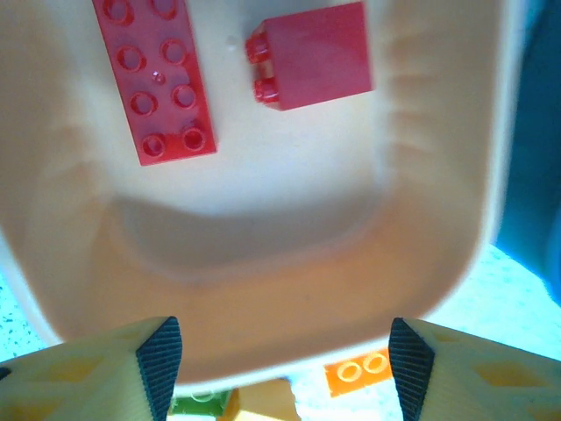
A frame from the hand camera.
The camera is separated from point (528, 246) by 6 in.
Relative to the camera, point (15, 102) sits at a depth of 4 in.
The range from the camera to point (77, 267) is 5 in.
Point (36, 219) appears at a camera distance of 4 in.
The distance from the camera to point (427, 299) is 5 in.
From point (528, 246) to point (15, 102) it is 8 in.
Out of point (38, 211) and point (268, 110), the one further from the camera is point (268, 110).
